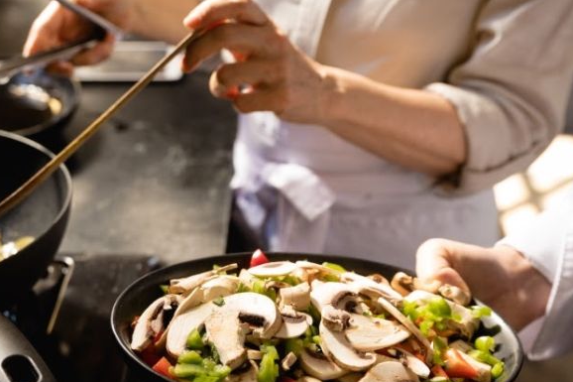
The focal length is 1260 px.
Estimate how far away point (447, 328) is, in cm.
83.1
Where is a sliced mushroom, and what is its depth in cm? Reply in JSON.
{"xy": [240, 324], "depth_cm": 78.4}
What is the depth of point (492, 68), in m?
1.020
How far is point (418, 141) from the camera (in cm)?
103.2
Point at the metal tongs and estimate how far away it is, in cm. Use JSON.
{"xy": [15, 63], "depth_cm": 105.4}
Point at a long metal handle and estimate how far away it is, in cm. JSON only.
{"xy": [84, 134], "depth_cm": 90.5}
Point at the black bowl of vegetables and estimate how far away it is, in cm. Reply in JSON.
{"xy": [311, 348], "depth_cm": 80.6}
